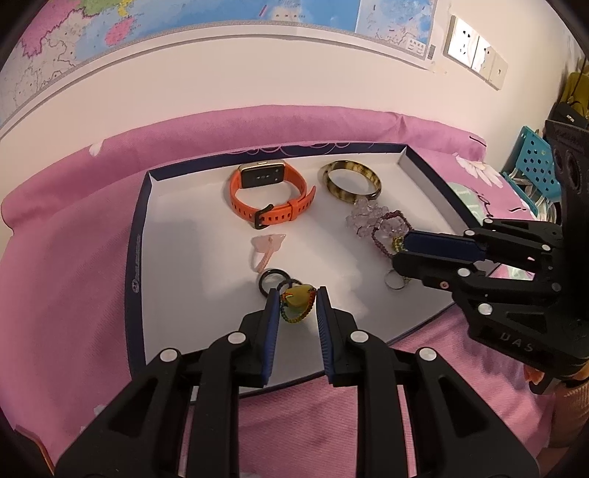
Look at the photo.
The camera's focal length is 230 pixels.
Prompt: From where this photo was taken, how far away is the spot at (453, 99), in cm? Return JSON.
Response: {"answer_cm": 30.0}

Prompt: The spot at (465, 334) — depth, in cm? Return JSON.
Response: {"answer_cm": 13.6}

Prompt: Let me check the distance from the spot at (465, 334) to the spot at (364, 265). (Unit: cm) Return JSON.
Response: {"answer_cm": 11.1}

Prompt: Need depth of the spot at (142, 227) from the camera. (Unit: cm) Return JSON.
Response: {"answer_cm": 14.3}

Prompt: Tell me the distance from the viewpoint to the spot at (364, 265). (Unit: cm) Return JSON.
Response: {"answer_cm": 16.7}

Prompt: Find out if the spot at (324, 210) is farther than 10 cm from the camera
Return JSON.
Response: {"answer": true}

